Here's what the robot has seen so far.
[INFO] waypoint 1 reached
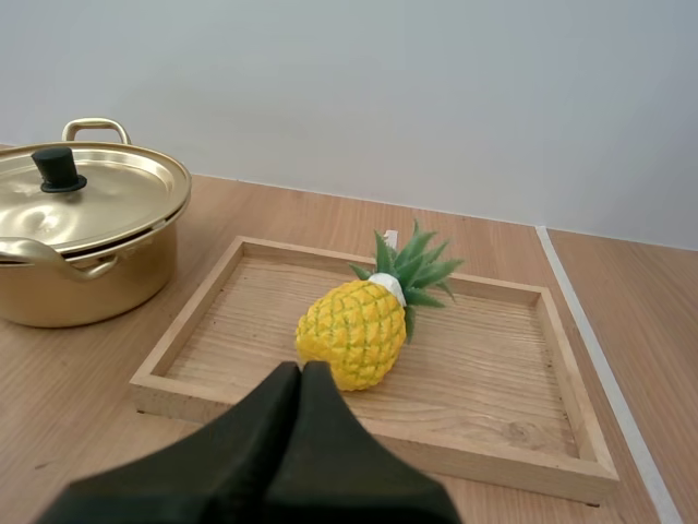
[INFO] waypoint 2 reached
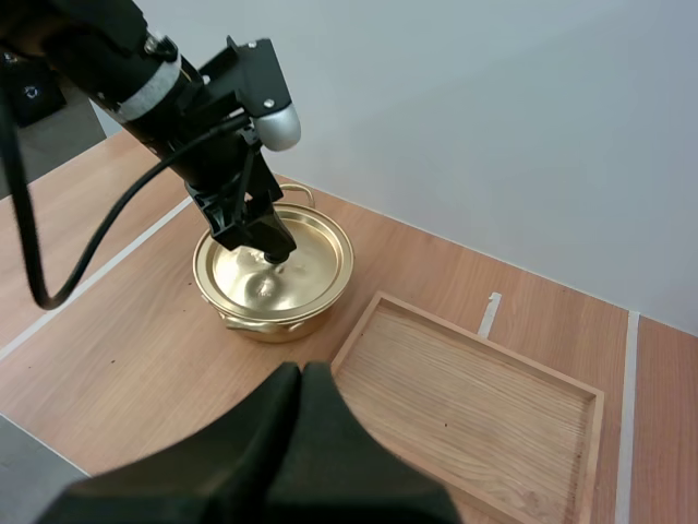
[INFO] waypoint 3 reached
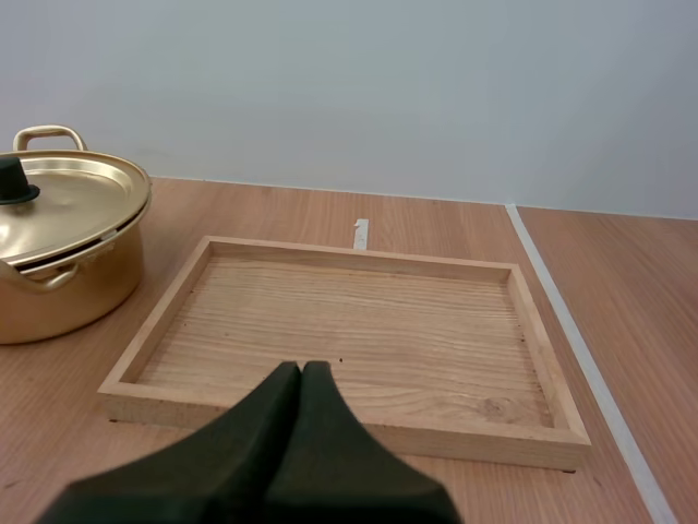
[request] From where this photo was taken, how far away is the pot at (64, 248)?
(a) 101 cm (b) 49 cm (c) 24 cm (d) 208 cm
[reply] (c) 24 cm
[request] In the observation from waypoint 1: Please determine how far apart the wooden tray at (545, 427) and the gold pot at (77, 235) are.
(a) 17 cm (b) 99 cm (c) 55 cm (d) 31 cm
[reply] (d) 31 cm
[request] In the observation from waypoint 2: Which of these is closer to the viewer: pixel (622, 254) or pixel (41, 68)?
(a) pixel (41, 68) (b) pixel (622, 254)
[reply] (b) pixel (622, 254)
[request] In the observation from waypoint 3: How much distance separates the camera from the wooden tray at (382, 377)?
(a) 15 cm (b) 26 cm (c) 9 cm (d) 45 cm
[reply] (b) 26 cm
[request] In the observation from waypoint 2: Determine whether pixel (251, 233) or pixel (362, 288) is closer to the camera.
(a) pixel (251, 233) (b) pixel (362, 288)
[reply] (a) pixel (251, 233)
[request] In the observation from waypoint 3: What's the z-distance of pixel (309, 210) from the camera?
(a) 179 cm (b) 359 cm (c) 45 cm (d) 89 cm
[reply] (c) 45 cm
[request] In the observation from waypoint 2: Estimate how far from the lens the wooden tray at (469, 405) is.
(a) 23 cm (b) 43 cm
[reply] (b) 43 cm
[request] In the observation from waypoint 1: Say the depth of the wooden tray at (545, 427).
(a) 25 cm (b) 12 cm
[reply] (a) 25 cm
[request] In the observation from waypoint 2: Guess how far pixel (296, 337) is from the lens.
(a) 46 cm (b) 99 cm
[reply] (a) 46 cm
